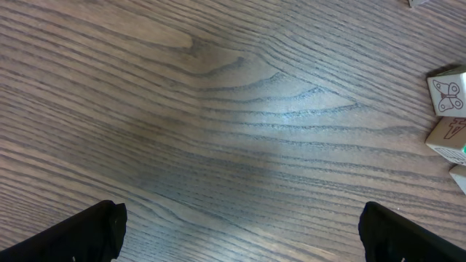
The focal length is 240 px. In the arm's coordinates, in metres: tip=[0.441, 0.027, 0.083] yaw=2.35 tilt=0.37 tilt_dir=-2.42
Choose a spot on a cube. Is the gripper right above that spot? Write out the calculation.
Cube: pixel (447, 84)
Going straight down, the gripper lands at: (229, 165)
Offset right in the image: about 0.150 m
Offset up in the image: about 0.062 m
Image right, in the arm's axes = (cos(yaw), sin(yaw)) = (cos(2.35), sin(2.35)) = (-0.703, 0.711)
Image up, in the arm's axes = (-sin(yaw), cos(yaw)) = (-0.711, -0.703)
Move = offset right * image right + offset up * image up = 0.150 * (-0.703, 0.711) + 0.062 * (-0.711, -0.703) = (-0.150, 0.063) m
Goal = tip + move = (0.441, 0.027) + (-0.150, 0.063) = (0.291, 0.090) m
Distance to move = sqrt((-0.150)^2 + 0.063^2) = 0.163 m
Lined up (within 0.02 m)? 0.163 >= 0.02, so no
